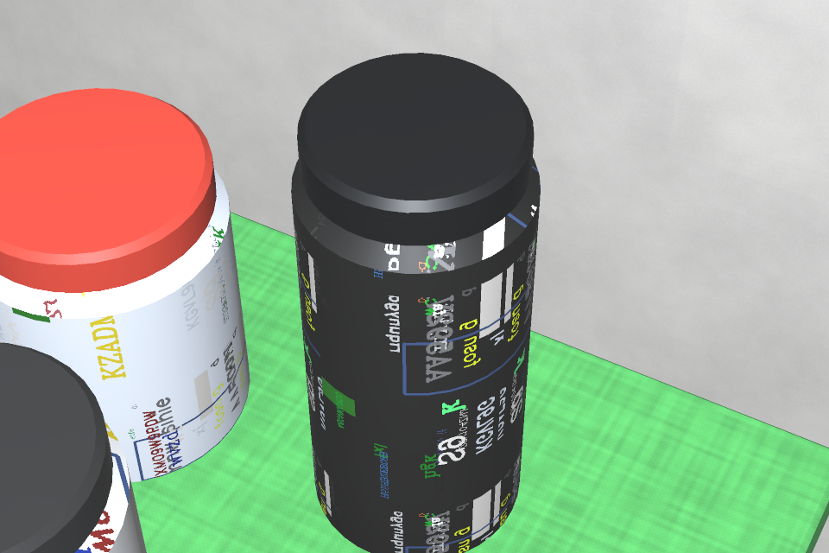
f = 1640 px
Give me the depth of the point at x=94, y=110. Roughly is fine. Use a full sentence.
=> Relative to the camera, the point at x=94, y=110 sits at a depth of 48 centimetres.
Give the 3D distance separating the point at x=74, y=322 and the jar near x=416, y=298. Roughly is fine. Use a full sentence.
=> Measured in 3D, the distance from the point at x=74, y=322 to the jar near x=416, y=298 is 11 centimetres.
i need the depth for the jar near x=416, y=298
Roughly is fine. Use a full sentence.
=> The image puts the jar near x=416, y=298 at a depth of 40 centimetres.
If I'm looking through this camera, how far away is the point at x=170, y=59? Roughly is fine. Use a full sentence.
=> Relative to the camera, the point at x=170, y=59 sits at a depth of 86 centimetres.
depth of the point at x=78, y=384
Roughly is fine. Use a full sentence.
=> The range from the camera to the point at x=78, y=384 is 38 centimetres.
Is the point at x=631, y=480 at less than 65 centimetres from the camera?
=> Yes.
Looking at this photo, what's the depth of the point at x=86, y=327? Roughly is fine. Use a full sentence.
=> Measured from the camera, the point at x=86, y=327 is 45 centimetres away.
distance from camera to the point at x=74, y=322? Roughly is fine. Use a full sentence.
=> The range from the camera to the point at x=74, y=322 is 45 centimetres.
